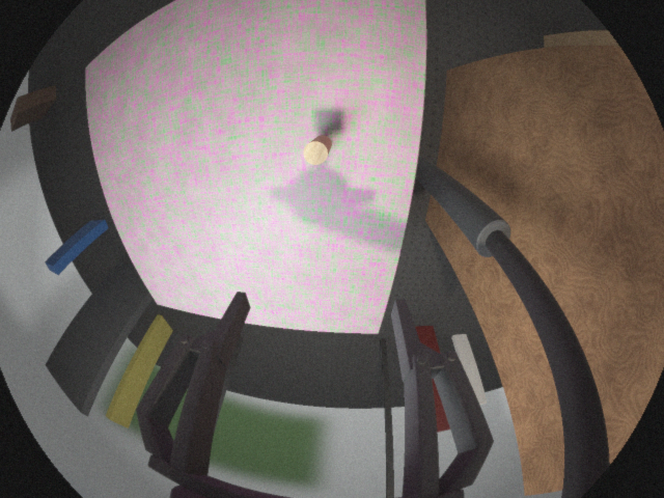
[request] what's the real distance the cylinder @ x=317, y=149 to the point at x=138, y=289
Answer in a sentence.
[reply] The real-world distance between the cylinder @ x=317, y=149 and the point at x=138, y=289 is approximately 2014 mm.
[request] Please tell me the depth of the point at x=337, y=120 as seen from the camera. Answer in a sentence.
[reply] The camera is separated from the point at x=337, y=120 by 283 mm.
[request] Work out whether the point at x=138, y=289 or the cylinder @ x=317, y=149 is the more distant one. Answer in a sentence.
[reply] As for the point at x=138, y=289 and the cylinder @ x=317, y=149, the farther away is the point at x=138, y=289.
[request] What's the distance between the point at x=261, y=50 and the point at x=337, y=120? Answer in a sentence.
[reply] Taking depth into account, the point at x=261, y=50 and the point at x=337, y=120 are 168 mm apart.
